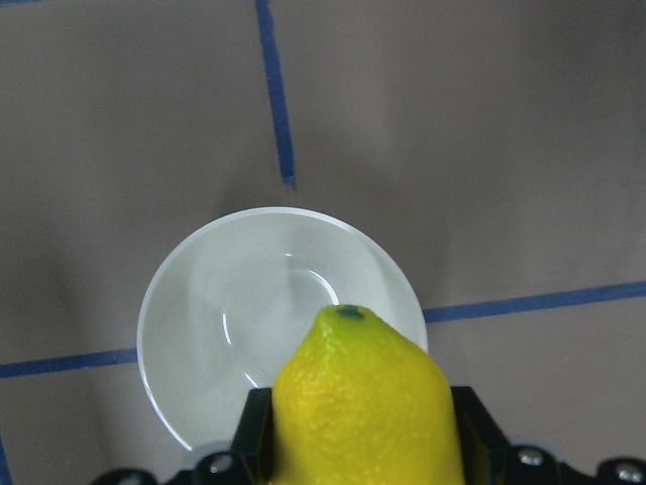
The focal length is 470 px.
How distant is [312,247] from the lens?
287 mm

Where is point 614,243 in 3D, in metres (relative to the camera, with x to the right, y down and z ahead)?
(0.182, 0.002, 0.296)

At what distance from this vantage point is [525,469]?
10.6 centimetres

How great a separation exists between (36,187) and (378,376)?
0.919ft

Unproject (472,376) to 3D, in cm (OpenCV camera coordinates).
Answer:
(9.6, 9.2, 31.2)

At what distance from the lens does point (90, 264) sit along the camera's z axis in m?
0.312

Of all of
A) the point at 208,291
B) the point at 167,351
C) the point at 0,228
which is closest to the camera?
the point at 167,351

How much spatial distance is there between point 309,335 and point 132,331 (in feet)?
0.702

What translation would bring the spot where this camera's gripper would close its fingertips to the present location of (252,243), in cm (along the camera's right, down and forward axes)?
(-5.6, -5.8, 11.8)

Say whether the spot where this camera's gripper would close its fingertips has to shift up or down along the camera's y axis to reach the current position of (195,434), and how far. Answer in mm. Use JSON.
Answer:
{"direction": "down", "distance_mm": 48}

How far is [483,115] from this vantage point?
0.944 feet

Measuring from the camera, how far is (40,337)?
12.63 inches

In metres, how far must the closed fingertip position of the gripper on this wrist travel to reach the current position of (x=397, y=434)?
0.040

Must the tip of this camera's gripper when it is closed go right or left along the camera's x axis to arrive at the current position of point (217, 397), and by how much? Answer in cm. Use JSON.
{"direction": "left", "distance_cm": 7.8}

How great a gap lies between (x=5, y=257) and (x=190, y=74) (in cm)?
17.6

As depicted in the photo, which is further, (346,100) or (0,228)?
(0,228)

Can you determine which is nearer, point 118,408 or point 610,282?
point 610,282

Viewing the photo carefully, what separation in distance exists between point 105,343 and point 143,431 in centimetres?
6.9

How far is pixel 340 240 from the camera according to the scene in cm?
26.9

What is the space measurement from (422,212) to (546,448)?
0.182 metres

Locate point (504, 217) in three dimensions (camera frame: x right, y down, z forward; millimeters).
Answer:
(111, -14, 297)

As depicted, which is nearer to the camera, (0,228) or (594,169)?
(594,169)

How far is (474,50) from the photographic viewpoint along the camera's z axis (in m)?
0.282

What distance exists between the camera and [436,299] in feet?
1.004

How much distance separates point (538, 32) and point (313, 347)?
24.7 cm

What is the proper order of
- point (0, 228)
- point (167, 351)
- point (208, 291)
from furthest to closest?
point (0, 228) > point (208, 291) > point (167, 351)

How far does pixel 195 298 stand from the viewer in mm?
276
